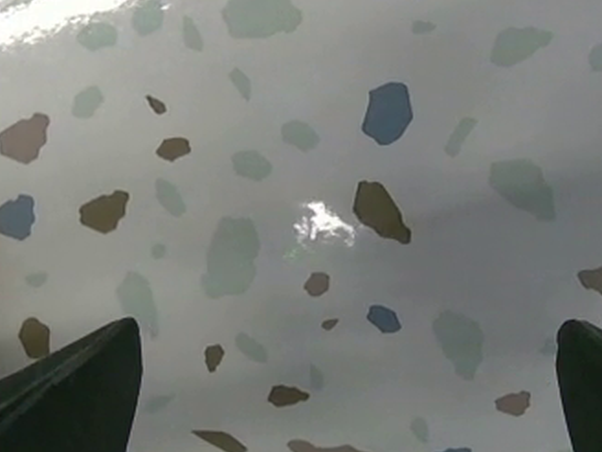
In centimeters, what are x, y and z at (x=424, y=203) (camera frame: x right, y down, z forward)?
(3.2, -0.6, 18.3)

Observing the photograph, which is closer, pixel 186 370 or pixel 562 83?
pixel 562 83

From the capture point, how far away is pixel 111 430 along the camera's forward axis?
0.13 m

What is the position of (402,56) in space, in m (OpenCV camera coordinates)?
(0.024, -0.040, 0.172)

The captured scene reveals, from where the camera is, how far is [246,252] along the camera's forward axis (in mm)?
204

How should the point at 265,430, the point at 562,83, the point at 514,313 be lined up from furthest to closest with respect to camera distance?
the point at 265,430 → the point at 514,313 → the point at 562,83

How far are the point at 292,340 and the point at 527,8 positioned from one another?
110 mm

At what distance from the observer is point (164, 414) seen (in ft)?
0.77

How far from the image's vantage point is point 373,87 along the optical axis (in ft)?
0.58

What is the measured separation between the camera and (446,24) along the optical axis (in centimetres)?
16.6

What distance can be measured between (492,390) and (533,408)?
1.2cm

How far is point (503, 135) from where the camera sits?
17.0 cm

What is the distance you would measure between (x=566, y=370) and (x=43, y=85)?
0.513 ft

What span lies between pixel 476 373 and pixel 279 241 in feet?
0.21

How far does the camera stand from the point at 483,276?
0.605 ft

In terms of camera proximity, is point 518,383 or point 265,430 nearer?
point 518,383

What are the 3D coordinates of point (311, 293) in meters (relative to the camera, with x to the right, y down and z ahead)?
(0.003, 0.019, 0.202)

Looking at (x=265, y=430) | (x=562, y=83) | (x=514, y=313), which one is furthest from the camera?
(x=265, y=430)

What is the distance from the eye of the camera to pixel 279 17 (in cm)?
17.8

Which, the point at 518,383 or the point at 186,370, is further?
the point at 186,370

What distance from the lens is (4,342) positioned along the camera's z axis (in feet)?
0.81

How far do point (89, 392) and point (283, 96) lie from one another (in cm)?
9.3

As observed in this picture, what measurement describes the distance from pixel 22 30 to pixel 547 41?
0.452 feet
